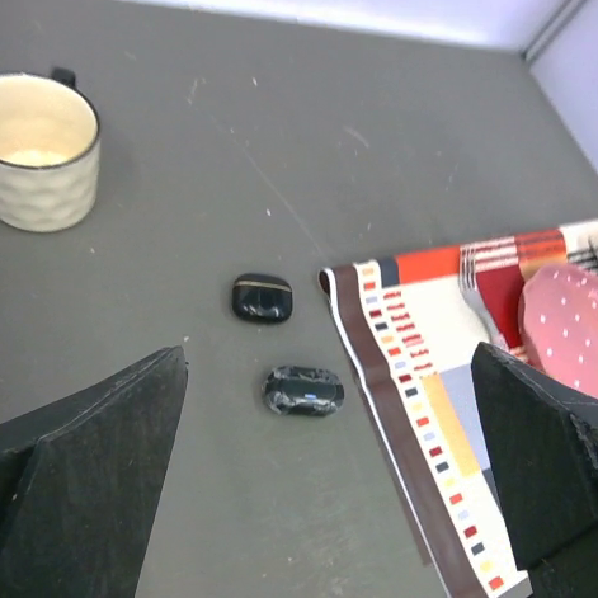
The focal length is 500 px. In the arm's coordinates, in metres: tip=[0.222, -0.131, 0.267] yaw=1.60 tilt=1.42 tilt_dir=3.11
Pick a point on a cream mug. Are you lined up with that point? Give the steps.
Cream mug: pixel (28, 150)
Where the gripper would land if lowered straight down: (196, 491)
Offset right in the image ≈ -0.170 m
Offset up in the image ≈ 0.236 m
Image right, in the arm's axes = (cos(yaw), sin(yaw)) = (cos(1.60), sin(1.60)) = (-0.029, 1.000)
Image up, in the arm's axes = (-sin(yaw), cos(yaw)) = (-1.000, -0.029)
Move = offset right × image right + offset up × image up = -0.170 × (-0.029, 1.000) + 0.236 × (-1.000, -0.029) = (-0.231, -0.177) m
New position = tip + move = (0.222, -0.131) + (-0.231, -0.177) = (-0.009, -0.308) m
Length of the move = √((-0.231)² + (-0.177)²) = 0.291 m
Lined up (within 0.02 m)? 0.291 ≥ 0.02, so no
